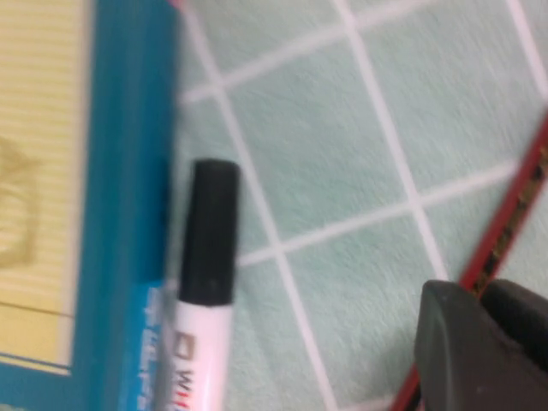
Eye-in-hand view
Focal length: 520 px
The breadth of the black cap at pixel (211, 223) is about 14 mm.
Along its longest axis, the black cap at pixel (211, 223) measures 39 mm.
Taking depth into account, the black cap at pixel (211, 223) and the white marker at pixel (204, 306) are 22 mm apart.
